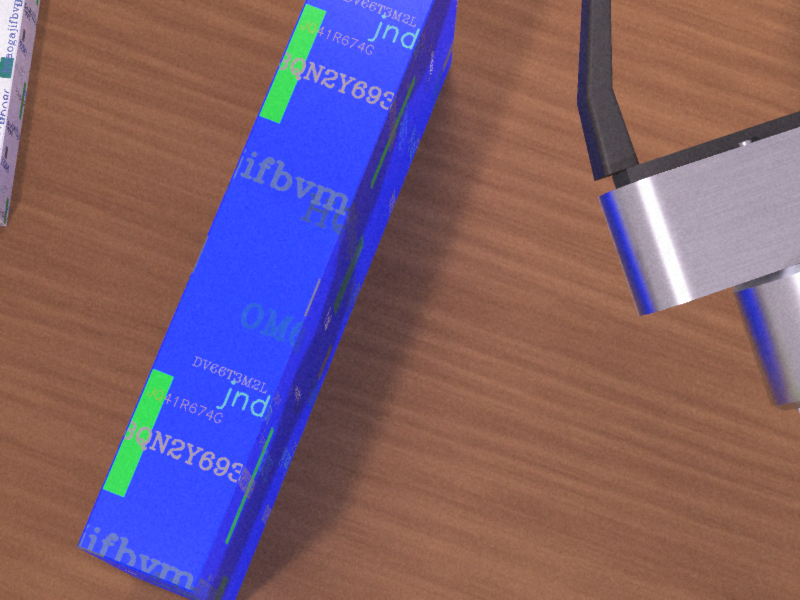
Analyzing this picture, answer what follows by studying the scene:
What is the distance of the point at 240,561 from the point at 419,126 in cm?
23.7

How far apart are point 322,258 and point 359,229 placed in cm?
8.1

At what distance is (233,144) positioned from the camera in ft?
3.600

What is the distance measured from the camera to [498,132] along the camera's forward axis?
1.099 m

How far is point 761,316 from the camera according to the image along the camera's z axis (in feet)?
2.526

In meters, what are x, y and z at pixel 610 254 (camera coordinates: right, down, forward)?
(0.109, -0.024, 1.087)

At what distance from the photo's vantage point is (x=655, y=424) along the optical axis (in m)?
1.070

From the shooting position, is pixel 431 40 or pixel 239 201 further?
pixel 431 40

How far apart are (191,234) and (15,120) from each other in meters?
0.107

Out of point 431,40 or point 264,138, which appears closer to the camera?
point 264,138

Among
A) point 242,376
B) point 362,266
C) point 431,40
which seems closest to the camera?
point 242,376

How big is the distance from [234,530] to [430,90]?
25.6 cm

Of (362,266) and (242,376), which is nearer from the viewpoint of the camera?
(242,376)

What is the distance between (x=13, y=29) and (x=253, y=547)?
28.9 centimetres

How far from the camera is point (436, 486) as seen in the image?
1063 millimetres

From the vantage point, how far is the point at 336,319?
1.017 metres

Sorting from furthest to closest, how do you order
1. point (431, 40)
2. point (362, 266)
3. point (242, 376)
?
1. point (362, 266)
2. point (431, 40)
3. point (242, 376)

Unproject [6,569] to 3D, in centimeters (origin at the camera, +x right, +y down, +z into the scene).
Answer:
(-19.7, 13.5, 105.4)

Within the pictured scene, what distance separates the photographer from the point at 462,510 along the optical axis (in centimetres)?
106.1

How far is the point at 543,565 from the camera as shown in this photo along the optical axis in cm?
105.6

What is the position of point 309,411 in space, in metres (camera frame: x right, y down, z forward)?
(-0.046, 0.056, 1.060)

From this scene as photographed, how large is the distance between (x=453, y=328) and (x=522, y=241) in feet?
0.191

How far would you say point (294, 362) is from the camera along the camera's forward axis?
903mm
